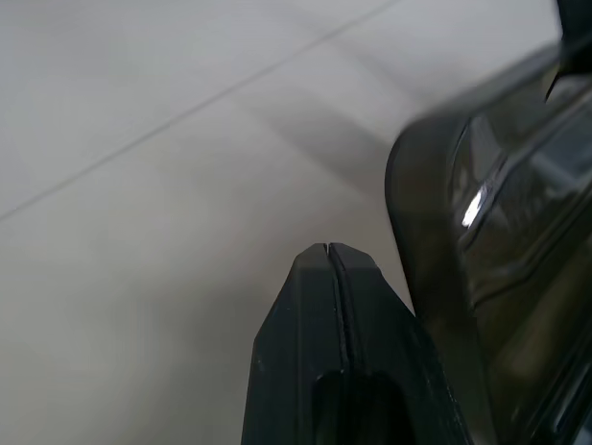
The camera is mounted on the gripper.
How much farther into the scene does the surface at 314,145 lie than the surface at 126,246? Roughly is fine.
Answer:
About 4 cm.
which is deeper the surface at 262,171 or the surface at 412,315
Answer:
The surface at 262,171.
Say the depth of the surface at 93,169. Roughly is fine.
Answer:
About 13 cm.
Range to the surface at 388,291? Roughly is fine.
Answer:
About 7 cm.
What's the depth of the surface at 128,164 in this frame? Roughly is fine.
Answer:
About 13 cm.
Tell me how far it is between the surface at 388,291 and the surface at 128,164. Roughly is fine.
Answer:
About 11 cm.
